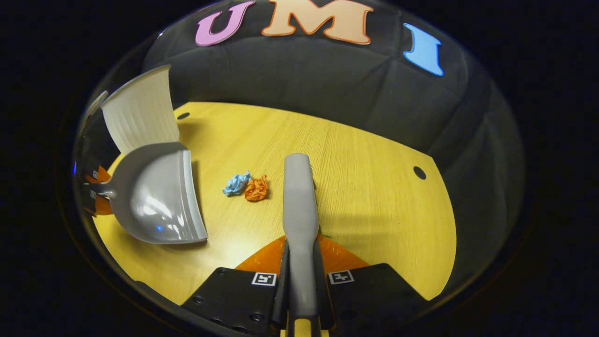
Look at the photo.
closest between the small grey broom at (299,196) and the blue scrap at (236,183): The small grey broom
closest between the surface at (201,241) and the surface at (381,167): The surface at (201,241)
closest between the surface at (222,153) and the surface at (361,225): The surface at (361,225)
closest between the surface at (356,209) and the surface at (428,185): The surface at (356,209)
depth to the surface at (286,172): 15.9 cm
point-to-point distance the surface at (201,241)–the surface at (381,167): 43.7 cm
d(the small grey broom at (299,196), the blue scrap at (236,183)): 15.8 cm
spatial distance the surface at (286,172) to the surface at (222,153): 23.8 cm
